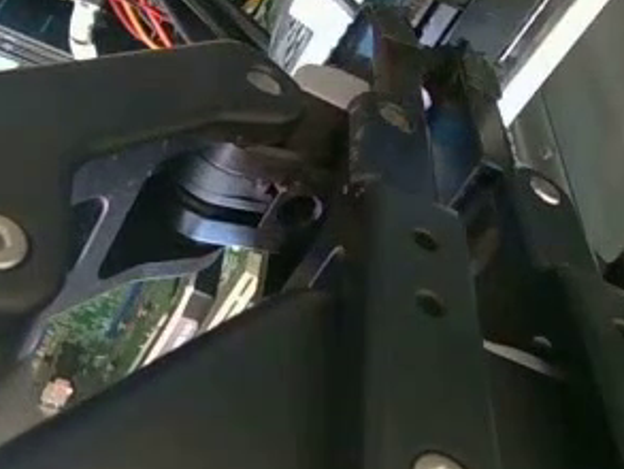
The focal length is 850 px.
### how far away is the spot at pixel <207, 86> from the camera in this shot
10.6 centimeters

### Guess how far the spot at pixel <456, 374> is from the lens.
7.6 centimeters

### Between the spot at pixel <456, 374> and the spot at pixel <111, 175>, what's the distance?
4.3 centimeters

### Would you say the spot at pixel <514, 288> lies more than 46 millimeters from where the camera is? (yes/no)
Yes

